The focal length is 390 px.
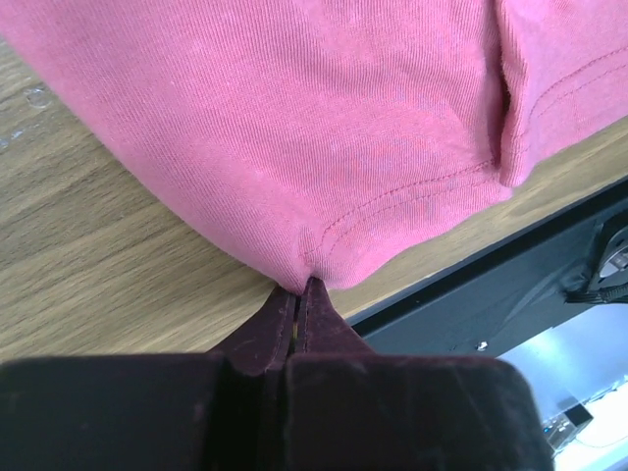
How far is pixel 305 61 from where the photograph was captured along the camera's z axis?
0.09 m

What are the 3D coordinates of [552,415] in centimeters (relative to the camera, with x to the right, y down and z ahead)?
(35.9, 26.5, 57.7)

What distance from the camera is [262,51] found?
0.293 feet

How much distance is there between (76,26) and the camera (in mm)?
72

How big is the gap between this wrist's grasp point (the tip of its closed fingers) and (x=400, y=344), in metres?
0.10

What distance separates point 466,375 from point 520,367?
0.36 meters

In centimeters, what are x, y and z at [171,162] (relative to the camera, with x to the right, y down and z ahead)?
(-3.6, -1.9, 9.4)

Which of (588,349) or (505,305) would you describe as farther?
(588,349)

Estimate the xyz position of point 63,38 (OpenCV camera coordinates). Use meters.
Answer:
(-0.048, -0.038, 0.072)

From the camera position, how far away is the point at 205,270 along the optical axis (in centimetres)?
12.7

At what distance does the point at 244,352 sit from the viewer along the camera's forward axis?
0.249ft

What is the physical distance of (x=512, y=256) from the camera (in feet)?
0.68

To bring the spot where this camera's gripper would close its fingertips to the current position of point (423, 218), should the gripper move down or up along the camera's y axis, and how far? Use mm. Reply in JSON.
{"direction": "up", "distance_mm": 25}

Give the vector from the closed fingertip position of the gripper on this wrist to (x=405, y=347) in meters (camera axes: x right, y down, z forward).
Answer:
(0.058, 0.046, 0.075)

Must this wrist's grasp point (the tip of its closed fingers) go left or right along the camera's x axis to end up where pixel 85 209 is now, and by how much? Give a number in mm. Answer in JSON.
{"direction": "left", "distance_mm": 53}

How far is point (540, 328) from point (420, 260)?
17.7 cm

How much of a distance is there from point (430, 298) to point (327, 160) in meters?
0.12

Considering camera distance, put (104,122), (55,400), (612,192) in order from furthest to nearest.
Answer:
(612,192), (104,122), (55,400)

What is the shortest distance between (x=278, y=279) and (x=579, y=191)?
15.8 cm

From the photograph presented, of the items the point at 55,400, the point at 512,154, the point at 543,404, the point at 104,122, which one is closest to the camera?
the point at 55,400

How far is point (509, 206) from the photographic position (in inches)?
6.78

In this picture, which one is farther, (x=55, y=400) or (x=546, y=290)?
(x=546, y=290)

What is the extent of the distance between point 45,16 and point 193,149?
0.04m

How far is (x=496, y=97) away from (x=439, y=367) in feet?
0.39

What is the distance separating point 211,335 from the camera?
15.0 centimetres

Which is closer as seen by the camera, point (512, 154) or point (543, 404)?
point (512, 154)

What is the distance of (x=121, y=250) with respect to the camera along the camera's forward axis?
11.0cm
